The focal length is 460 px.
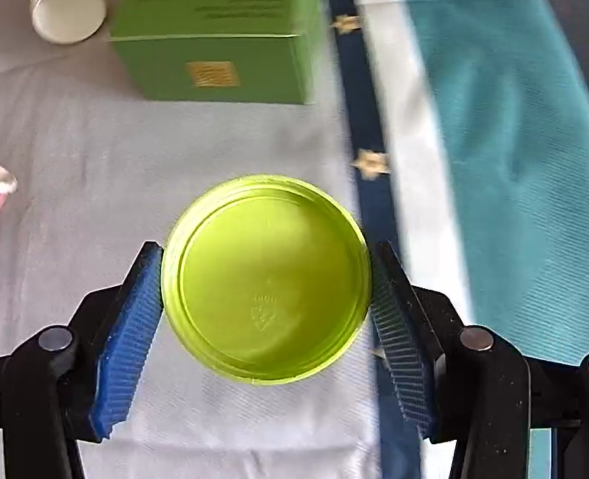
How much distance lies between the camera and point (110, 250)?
0.228 meters

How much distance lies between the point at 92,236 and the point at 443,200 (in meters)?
0.183

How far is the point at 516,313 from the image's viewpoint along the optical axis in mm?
190

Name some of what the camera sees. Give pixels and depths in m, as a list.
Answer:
- lime-green lid (265, 276): 0.124 m
- counter (243, 469): 0.191 m
- green carton (229, 18): 0.182 m

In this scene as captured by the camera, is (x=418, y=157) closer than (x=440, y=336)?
No

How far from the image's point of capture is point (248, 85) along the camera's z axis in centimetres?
22.0

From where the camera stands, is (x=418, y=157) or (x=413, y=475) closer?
(x=413, y=475)

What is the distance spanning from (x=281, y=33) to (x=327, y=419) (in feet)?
0.553

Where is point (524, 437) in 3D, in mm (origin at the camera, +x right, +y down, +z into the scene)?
(33, 31, 56)

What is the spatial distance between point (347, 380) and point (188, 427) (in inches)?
3.02

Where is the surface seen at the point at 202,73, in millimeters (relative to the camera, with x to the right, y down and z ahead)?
(-46, -82, 212)

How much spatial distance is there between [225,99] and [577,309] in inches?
8.37

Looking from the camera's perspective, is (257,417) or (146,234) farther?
(146,234)

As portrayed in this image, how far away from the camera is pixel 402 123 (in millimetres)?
221

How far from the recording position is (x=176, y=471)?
19.4cm

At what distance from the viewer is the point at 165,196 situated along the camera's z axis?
0.759 feet

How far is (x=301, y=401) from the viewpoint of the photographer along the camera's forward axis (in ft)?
0.640

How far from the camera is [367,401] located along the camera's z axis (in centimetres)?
19.0
